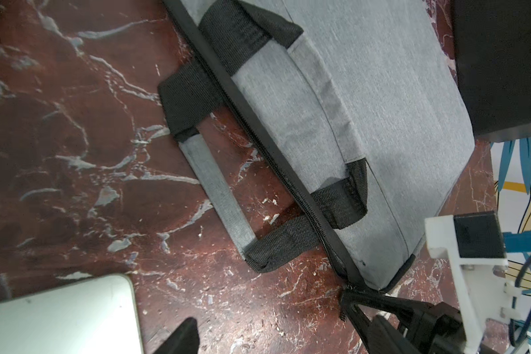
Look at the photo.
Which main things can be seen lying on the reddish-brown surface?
A fabric bag and a pale, round-cornered object
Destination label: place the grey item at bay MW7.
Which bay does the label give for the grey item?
Bay MW7
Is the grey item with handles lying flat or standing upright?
Lying flat
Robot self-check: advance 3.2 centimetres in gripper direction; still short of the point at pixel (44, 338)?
No
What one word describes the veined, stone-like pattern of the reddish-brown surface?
Marbled
